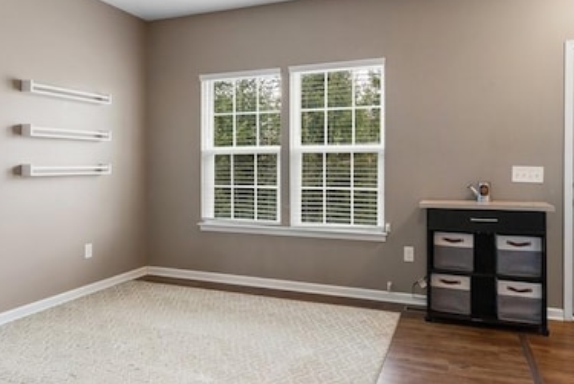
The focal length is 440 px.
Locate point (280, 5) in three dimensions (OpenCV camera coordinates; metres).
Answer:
(-0.05, -1.77, 4.04)

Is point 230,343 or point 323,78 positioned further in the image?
point 323,78

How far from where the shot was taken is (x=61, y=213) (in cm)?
382

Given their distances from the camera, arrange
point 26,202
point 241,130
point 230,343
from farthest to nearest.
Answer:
point 241,130 → point 26,202 → point 230,343

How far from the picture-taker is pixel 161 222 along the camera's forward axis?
4735 millimetres

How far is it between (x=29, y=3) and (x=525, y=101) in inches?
156

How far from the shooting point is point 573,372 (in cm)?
251

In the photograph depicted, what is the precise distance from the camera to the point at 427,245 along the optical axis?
334 cm

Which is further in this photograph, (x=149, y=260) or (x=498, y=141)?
(x=149, y=260)

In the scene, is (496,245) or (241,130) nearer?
(496,245)

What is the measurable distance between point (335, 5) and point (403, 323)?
2.74 meters

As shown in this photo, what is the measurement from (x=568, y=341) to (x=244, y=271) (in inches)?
107

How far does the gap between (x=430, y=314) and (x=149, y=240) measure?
2975mm

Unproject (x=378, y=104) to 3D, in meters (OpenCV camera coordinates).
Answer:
(0.82, -0.78, 3.81)

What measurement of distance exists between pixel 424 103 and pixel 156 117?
2749mm

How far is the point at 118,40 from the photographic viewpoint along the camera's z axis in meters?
4.30

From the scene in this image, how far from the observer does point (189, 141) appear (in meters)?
4.55

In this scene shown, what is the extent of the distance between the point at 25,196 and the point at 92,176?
68 centimetres

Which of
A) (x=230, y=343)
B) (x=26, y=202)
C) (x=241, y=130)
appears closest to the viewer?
(x=230, y=343)

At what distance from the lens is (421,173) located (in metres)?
3.66

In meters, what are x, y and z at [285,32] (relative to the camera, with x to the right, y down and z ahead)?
(-0.01, -1.51, 4.04)

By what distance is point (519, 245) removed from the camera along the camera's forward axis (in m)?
3.11

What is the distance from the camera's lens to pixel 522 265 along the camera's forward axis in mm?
3109
